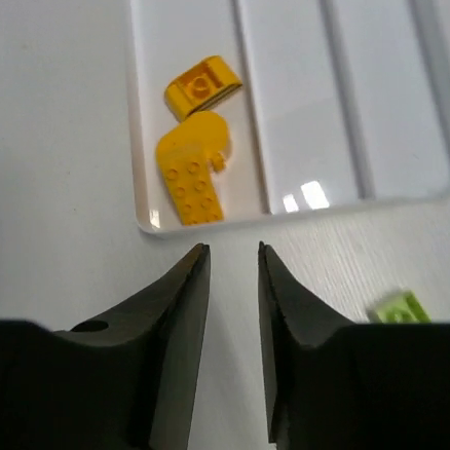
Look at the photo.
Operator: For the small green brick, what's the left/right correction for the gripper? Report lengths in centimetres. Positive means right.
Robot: 11.9
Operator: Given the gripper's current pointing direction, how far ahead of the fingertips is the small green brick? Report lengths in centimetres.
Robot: 5.3
